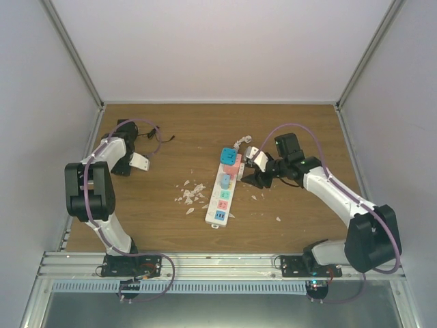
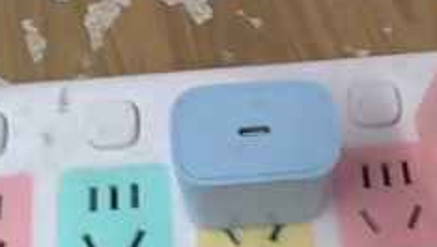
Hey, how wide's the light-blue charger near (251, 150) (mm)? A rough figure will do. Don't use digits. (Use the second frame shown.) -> forty-two millimetres
